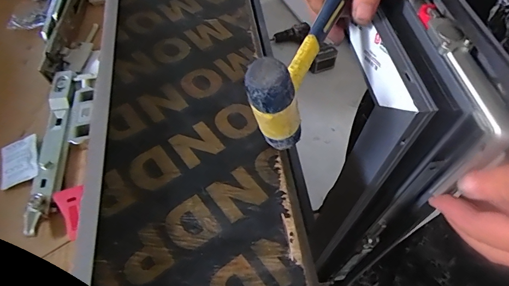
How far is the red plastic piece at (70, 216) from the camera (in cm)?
22.9
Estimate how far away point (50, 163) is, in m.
0.251
